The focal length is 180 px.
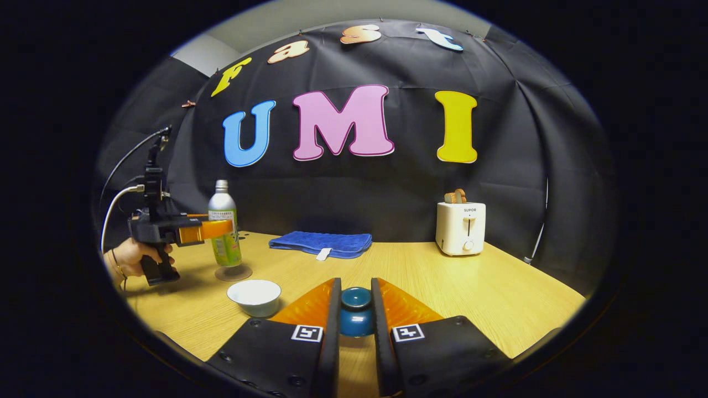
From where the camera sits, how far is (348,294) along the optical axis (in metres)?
0.114

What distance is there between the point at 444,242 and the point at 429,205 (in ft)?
0.631

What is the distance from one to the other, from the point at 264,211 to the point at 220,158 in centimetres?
41.8

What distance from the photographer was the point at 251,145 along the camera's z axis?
65.8 cm

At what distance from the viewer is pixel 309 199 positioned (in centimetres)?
68.3

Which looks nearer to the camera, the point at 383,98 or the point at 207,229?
the point at 207,229

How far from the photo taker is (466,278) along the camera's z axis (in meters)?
0.286

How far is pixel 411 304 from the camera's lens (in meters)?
0.093

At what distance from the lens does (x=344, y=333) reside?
3.45 inches

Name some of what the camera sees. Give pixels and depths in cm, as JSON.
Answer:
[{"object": "dark teal ceramic teacup lid", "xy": [355, 315], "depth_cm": 9.8}, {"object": "coaster", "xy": [233, 272], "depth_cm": 33.0}, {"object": "white open teacup", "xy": [255, 296], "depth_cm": 20.2}, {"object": "light wooden worktop", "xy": [442, 288], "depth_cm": 27.2}]

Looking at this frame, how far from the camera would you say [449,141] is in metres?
0.505

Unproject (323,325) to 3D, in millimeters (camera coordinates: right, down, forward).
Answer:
(-17, 74, 73)

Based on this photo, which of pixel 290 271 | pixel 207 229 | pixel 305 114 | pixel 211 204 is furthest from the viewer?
pixel 305 114

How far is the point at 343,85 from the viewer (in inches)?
21.42

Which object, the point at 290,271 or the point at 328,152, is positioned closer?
the point at 290,271

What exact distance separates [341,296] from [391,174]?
1.771 feet

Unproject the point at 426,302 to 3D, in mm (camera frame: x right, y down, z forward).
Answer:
(117, 184, 233)

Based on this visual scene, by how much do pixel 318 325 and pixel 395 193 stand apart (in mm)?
577
